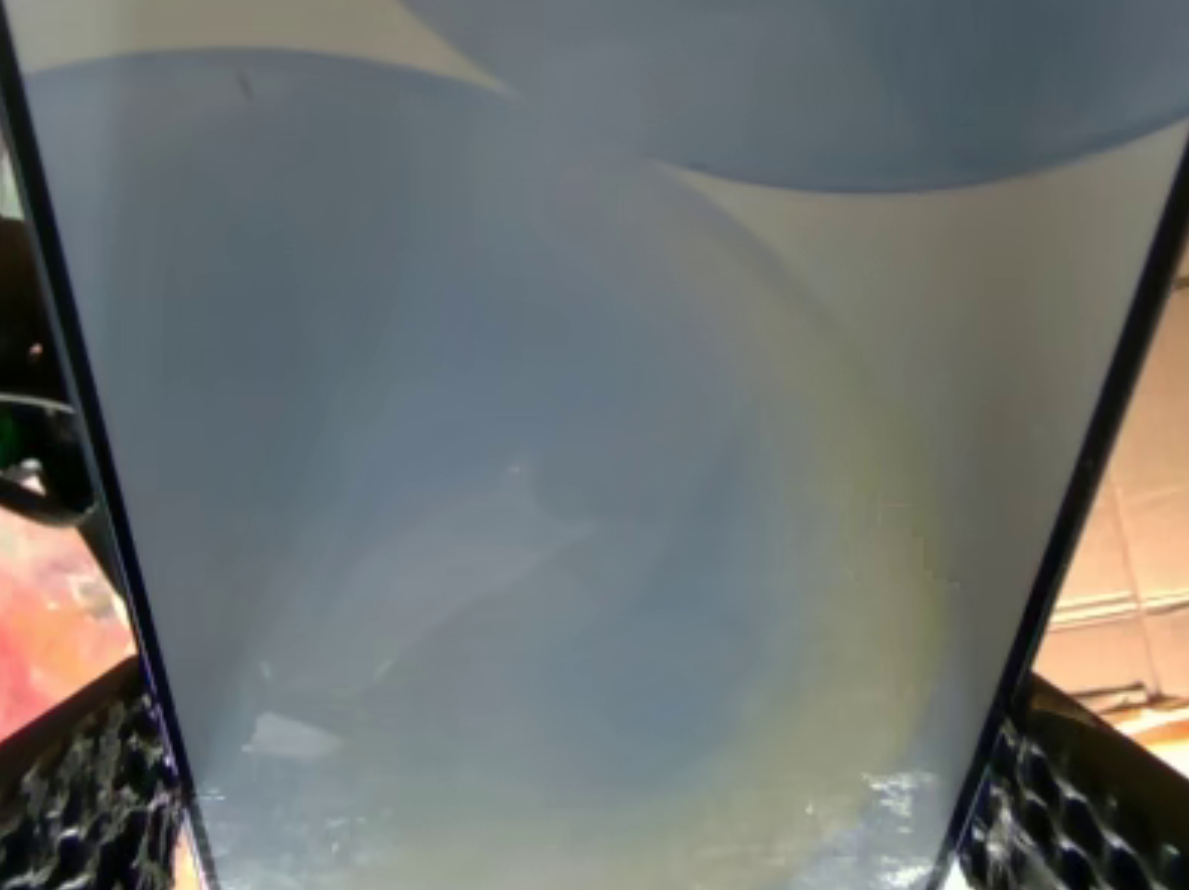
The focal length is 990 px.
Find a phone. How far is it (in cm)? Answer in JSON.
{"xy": [614, 152], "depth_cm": 6.2}
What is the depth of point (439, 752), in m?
0.087
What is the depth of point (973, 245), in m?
0.065
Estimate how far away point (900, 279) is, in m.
0.066
